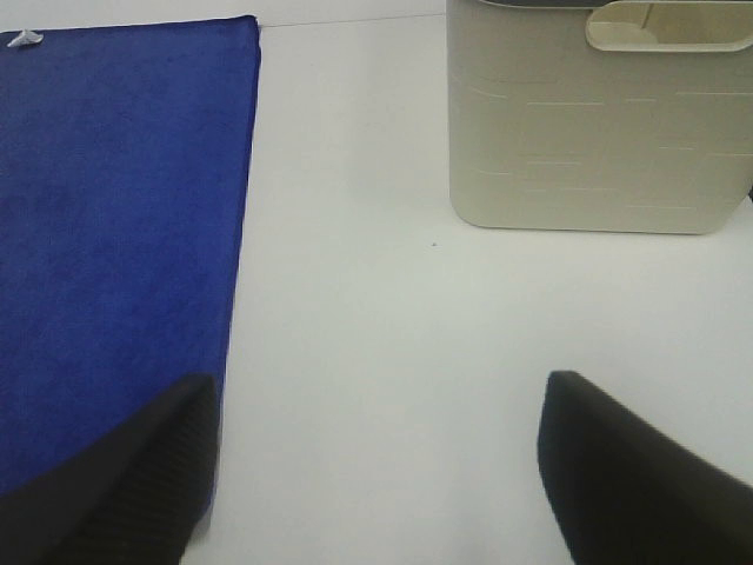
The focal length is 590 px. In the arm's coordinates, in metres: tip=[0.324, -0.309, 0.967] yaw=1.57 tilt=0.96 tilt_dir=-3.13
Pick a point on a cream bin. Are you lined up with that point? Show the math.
Cream bin: at (601, 131)
Where the gripper would land if lowered vertically: below the picture
Gap right in the picture ≈ 0.148 m
Gap up in the picture ≈ 0.243 m
Picture right, in the arm's axes = (cos(yaw), sin(yaw)) = (cos(1.57), sin(1.57)) = (0.001, 1.000)
Picture up, in the arm's axes = (-sin(yaw), cos(yaw)) = (-1.000, 0.001)
Move = gap right * picture right + gap up * picture up = 0.148 * (0.001, 1.000) + 0.243 * (-1.000, 0.001) = (-0.243, 0.148) m
Target = tip + move = (0.324, -0.309) + (-0.243, 0.148) = (0.081, -0.161) m
Distance to move = sqrt((-0.243)^2 + 0.148^2) = 0.285 m
Lined up (within 0.02 m)? 0.285 >= 0.02, so no
